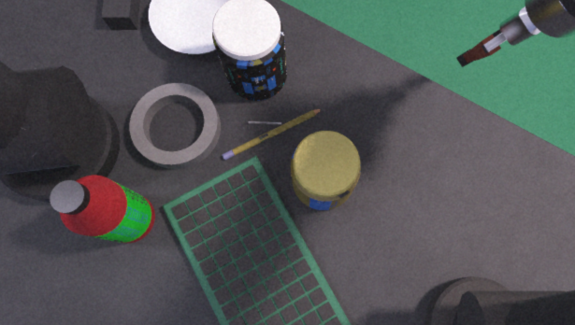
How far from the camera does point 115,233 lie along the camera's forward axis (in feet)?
1.67

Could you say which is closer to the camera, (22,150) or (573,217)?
(22,150)

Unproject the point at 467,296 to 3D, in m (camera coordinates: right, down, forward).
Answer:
(0.171, 0.127, 0.429)

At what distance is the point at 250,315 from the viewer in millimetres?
542

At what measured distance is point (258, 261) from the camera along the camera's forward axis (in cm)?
55.6

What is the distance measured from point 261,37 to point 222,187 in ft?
0.63

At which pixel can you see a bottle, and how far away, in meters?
[103,209], 0.468 meters

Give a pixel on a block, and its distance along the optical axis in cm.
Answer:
(121, 6), 63.0 cm

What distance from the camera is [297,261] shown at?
0.56m

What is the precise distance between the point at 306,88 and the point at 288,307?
284 mm

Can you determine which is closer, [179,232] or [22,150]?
[22,150]

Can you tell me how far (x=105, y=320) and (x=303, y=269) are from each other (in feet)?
0.78

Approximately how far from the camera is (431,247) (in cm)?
56.9

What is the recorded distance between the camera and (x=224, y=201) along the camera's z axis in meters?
0.58

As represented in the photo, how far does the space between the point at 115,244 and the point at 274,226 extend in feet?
0.64

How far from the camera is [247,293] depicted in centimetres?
54.8

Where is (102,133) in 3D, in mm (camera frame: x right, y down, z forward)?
(-225, -36, 584)

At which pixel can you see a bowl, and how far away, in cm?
(189, 11), 65.7 cm

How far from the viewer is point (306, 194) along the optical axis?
0.52 meters

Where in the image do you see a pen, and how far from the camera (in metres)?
(270,134), 0.604 metres
